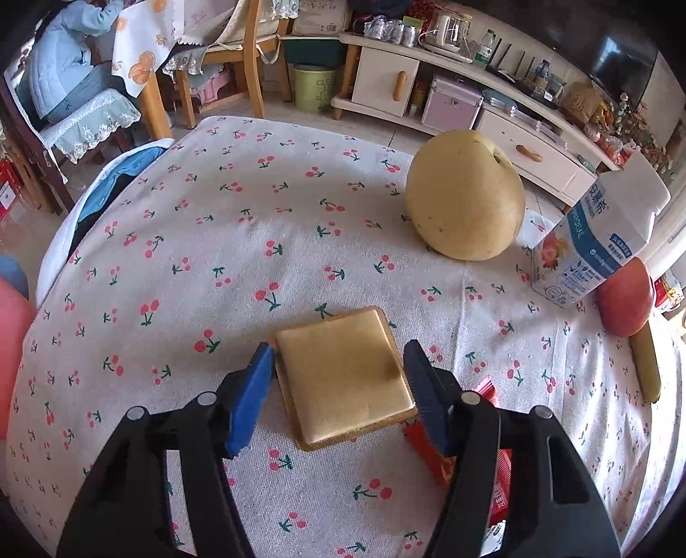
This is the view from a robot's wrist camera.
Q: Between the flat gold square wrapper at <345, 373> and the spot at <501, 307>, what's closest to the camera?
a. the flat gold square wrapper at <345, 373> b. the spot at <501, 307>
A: a.
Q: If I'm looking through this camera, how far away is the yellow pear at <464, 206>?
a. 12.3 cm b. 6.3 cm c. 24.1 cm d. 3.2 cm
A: a.
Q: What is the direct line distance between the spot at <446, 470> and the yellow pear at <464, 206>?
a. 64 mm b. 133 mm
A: b.
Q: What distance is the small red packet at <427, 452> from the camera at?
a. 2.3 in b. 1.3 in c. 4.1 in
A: c.
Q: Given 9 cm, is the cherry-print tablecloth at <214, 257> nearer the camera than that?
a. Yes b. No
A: b.
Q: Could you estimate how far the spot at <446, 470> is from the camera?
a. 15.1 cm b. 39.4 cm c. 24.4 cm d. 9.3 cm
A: d.
